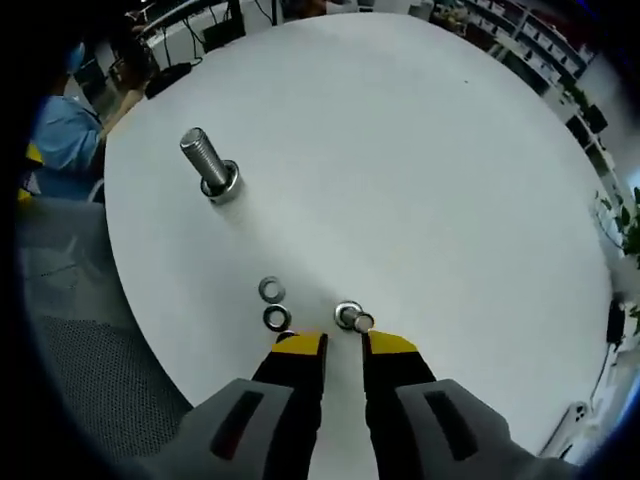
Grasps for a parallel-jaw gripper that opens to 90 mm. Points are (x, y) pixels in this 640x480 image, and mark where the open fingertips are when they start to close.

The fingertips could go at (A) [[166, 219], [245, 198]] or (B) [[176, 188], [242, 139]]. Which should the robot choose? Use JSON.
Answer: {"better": "B", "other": "misses"}

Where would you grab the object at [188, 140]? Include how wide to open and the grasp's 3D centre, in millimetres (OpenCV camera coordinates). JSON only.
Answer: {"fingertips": [[182, 190], [237, 141]], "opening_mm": 55, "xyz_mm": [-92, -53, 127]}

